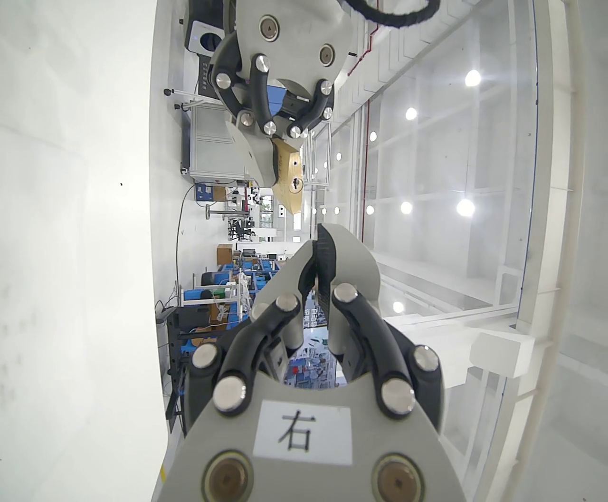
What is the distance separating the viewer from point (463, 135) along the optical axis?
3156 mm

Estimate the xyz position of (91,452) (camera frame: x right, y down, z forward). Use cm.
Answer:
(-25.4, 24.5, 22.4)

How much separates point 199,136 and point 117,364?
11.105 ft

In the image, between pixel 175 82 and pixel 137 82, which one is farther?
pixel 175 82

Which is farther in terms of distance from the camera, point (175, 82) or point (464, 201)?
point (464, 201)

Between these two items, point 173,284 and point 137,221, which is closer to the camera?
point 137,221

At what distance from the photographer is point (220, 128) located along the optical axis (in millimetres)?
3023

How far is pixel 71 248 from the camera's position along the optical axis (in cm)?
21.5

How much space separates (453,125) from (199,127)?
369.3 centimetres

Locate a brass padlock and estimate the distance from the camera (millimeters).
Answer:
(288, 181), 157 millimeters

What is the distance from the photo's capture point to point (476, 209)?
10.039 feet

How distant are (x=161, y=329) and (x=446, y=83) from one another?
5.010m

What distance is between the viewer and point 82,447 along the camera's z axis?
211 mm

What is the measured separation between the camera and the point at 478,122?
2896mm

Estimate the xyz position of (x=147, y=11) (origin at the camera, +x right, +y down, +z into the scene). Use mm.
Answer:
(-266, -386, 326)

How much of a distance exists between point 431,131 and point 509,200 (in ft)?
5.750

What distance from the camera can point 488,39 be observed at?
261.9 centimetres

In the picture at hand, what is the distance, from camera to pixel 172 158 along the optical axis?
249.7 centimetres
